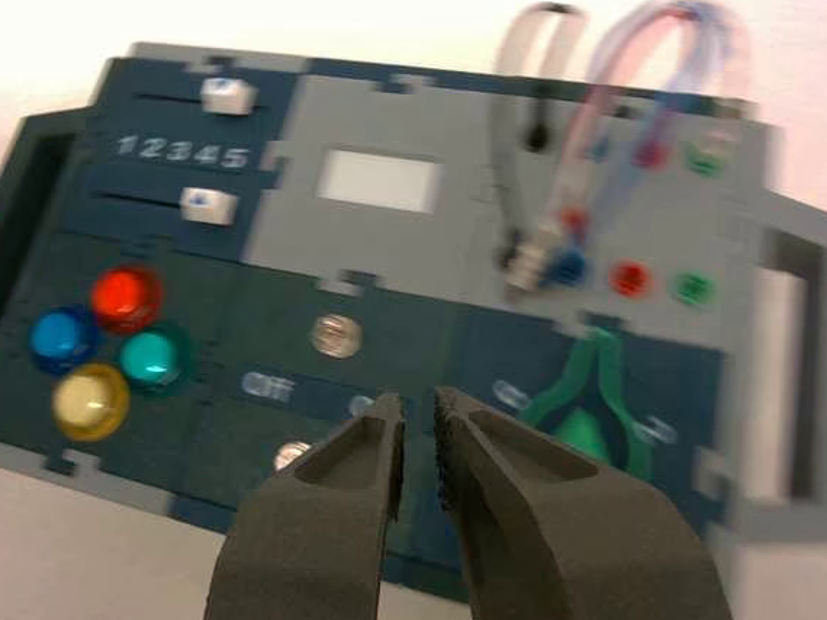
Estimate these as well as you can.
<question>Does the red button at (128, 285) surpass 2 in in width? Return a boolean.</question>
<answer>false</answer>
